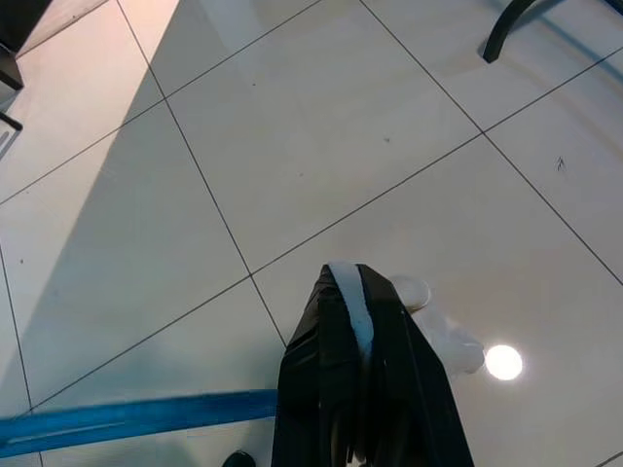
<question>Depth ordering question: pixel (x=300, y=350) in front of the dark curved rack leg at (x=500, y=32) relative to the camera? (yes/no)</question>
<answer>Yes</answer>
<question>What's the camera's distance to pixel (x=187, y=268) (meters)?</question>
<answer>About 0.793 meters</answer>
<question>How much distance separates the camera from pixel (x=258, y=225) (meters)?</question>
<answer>About 0.783 meters</answer>
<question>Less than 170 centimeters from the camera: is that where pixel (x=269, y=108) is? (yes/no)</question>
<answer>Yes</answer>
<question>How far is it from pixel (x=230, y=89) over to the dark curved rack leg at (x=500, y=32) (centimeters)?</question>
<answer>About 56.5 centimeters</answer>
